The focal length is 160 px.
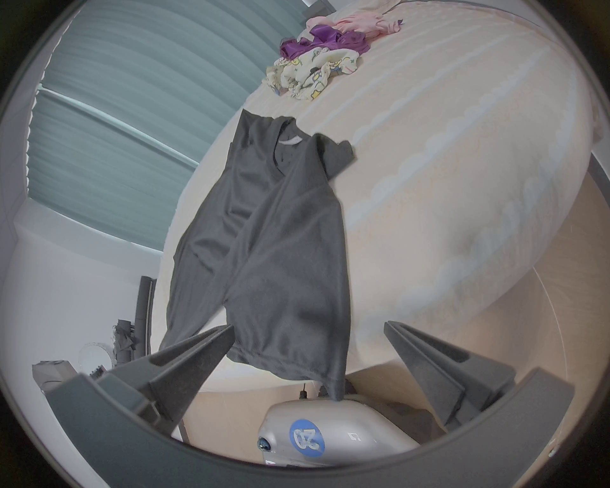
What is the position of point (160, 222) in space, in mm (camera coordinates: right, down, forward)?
(-1861, -275, 1690)

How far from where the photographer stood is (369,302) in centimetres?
10.4

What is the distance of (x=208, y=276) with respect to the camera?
0.882 ft

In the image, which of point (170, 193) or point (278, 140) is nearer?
point (278, 140)

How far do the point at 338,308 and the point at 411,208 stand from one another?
8.6 cm

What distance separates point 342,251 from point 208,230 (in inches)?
12.68

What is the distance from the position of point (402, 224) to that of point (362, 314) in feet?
0.22

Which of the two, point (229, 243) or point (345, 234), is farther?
point (229, 243)

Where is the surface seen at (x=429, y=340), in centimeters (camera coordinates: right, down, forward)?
(5.8, 4.5, 5.9)

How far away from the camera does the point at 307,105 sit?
0.25 meters

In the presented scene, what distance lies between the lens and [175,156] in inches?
48.35

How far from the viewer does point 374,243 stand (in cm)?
11.2

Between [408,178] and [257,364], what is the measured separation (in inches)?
8.32

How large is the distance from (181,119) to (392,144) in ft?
5.83

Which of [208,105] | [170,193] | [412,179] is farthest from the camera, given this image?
[170,193]

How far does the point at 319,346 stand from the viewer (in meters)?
0.11

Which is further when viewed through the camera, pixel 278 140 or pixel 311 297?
pixel 278 140

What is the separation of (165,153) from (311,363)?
6.448 feet

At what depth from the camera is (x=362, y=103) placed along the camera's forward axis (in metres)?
0.16

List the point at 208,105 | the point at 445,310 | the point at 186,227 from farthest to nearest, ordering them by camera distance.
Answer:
1. the point at 208,105
2. the point at 186,227
3. the point at 445,310

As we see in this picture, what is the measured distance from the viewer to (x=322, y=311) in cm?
11.5

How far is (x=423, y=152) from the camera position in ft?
0.34

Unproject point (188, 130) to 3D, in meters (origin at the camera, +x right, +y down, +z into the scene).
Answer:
(-1.055, -1.033, 1.112)
